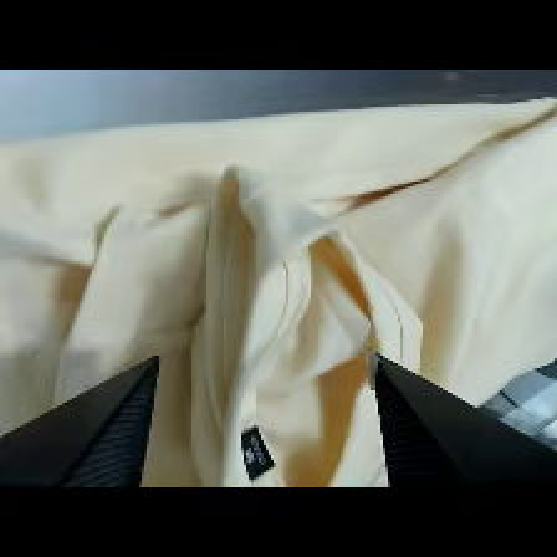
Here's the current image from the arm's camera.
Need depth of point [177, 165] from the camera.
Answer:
around 20.9 centimetres
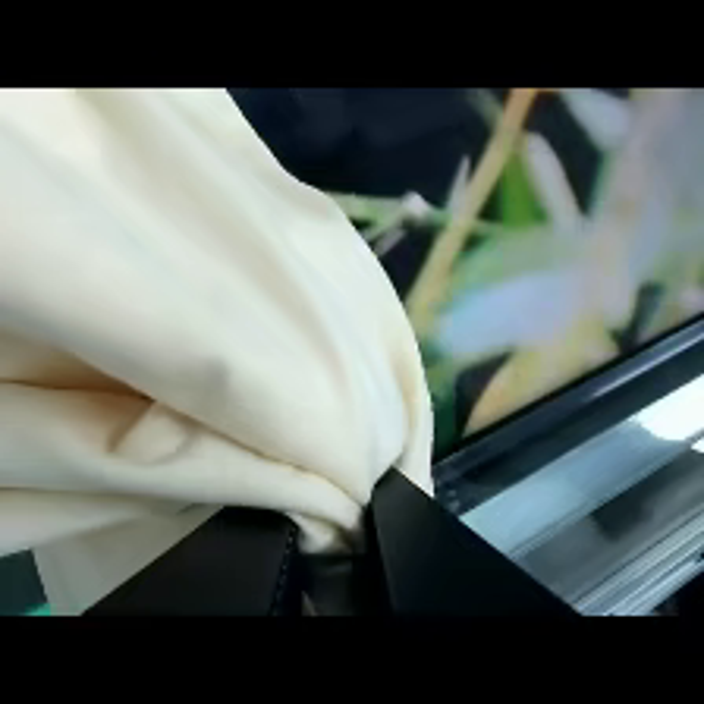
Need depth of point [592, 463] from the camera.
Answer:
around 40.9 centimetres
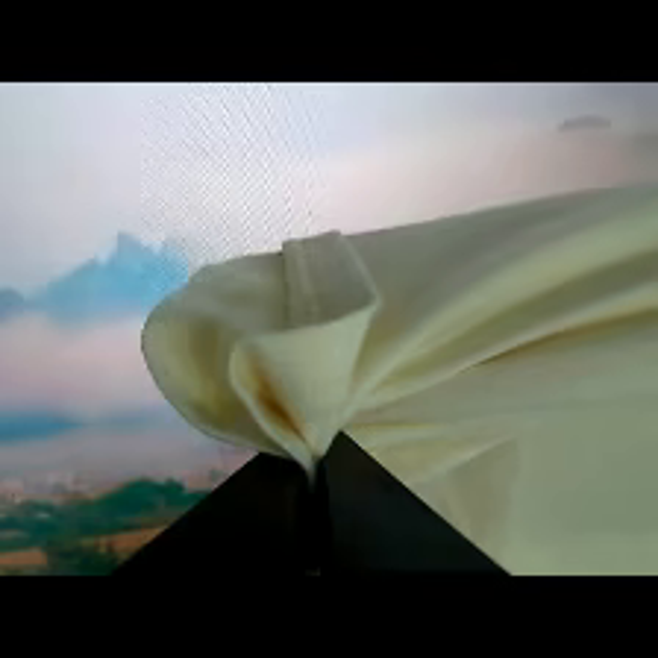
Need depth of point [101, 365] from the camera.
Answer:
around 29.5 centimetres
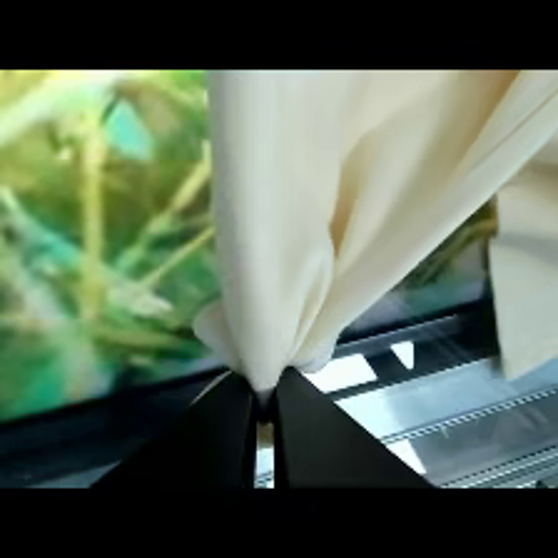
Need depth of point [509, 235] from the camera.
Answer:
around 30.2 centimetres
